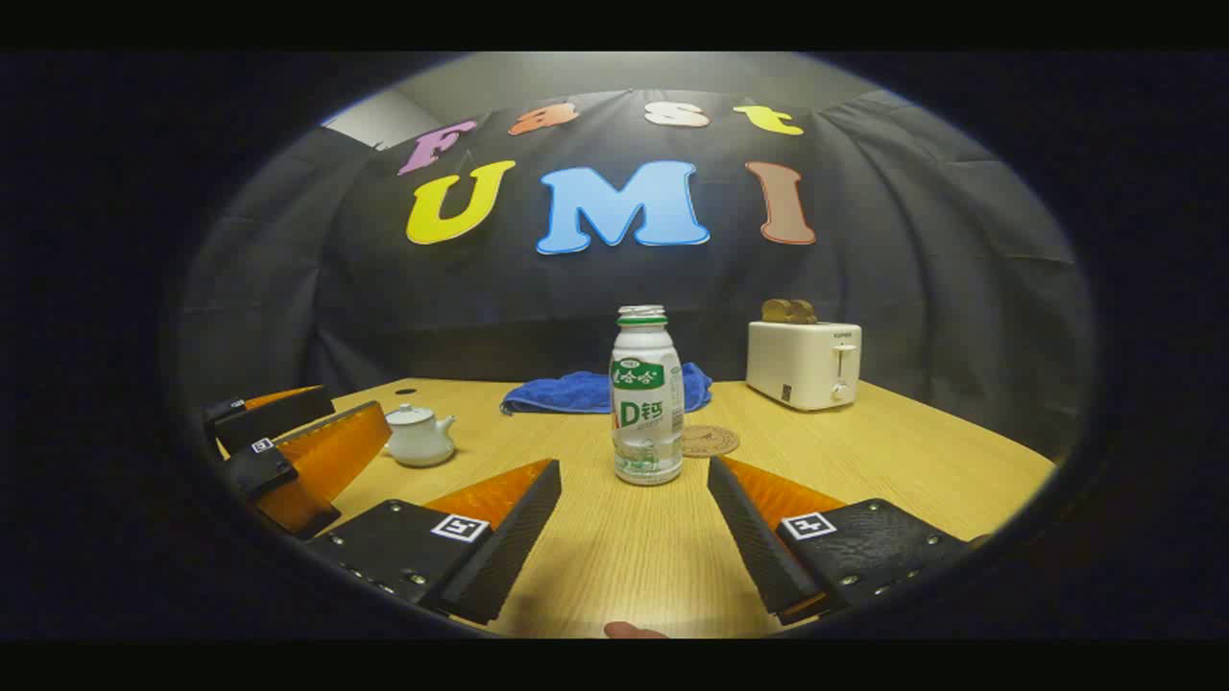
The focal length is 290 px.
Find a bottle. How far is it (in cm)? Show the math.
Position in the image: (646, 368)
Edge pixels: (611, 396), (683, 393)
Span in the image = √((683 − 611)² + (396 − 393)²) = 72 px
Actual span ≈ 6.1 cm
Depth = focal length × actual span / span in the image = 290 × 6.1 / 72 = 24.6 cm
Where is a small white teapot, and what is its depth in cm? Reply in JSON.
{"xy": [420, 444], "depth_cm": 25.2}
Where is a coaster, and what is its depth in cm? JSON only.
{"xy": [706, 440], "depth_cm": 32.2}
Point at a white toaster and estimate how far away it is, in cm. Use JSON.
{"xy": [804, 356], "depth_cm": 37.5}
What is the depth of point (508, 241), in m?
0.541
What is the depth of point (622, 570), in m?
0.139
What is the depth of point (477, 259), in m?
0.561
